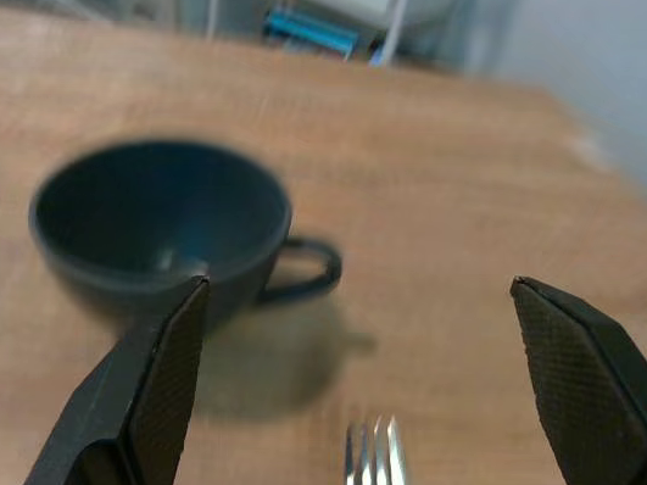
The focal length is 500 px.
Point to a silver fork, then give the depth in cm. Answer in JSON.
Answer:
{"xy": [379, 479], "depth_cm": 18.9}

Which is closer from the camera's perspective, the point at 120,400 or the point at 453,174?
the point at 120,400

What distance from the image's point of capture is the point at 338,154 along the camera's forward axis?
376 mm

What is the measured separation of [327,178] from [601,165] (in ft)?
0.83

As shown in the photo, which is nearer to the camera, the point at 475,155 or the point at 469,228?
the point at 469,228

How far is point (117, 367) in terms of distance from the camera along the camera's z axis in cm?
7.4

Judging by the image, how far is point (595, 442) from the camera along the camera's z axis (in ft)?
0.26

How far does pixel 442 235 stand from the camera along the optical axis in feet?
1.04

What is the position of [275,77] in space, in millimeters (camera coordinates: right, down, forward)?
(-46, -161, 471)

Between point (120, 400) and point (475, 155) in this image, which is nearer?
point (120, 400)

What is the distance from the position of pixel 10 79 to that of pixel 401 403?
1.293ft

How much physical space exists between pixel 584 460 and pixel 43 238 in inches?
6.84

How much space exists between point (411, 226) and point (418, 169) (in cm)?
7.4

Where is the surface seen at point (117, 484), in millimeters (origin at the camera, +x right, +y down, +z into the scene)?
(-28, 33, 67)

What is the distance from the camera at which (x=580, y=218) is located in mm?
359

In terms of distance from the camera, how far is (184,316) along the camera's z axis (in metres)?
0.09

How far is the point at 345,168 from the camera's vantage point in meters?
0.36

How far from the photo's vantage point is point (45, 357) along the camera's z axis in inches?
8.05
